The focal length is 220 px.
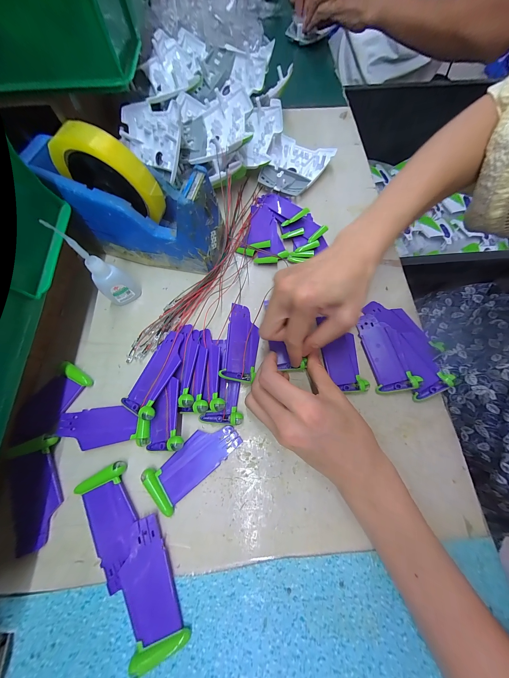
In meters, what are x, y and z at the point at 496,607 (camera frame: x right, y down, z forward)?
(0.195, 0.216, 0.174)

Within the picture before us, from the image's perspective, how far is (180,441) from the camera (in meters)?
0.20

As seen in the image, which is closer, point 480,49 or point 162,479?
point 162,479

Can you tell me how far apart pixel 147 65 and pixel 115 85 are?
121mm

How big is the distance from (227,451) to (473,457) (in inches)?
13.15

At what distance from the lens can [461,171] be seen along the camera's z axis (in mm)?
205

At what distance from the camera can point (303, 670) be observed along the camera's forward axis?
163mm

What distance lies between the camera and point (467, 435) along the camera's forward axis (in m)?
0.29

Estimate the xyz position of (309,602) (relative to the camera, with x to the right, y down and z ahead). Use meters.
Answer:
(0.044, 0.214, 0.177)

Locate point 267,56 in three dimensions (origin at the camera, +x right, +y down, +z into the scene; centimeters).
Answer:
(2.2, -48.6, 37.3)

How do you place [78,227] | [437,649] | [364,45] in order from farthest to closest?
[364,45], [78,227], [437,649]

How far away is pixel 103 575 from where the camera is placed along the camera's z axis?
0.594ft

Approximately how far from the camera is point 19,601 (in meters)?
0.18

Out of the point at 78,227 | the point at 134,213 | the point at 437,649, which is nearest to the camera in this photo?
the point at 437,649

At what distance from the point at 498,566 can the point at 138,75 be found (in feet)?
2.29

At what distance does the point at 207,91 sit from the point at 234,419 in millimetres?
474

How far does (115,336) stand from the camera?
25.8cm

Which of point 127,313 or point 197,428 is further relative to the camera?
point 127,313

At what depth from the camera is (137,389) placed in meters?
0.23

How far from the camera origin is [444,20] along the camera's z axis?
1.188ft

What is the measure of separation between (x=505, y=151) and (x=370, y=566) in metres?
0.38

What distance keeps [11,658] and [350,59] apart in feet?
3.55

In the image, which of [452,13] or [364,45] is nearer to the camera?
[452,13]
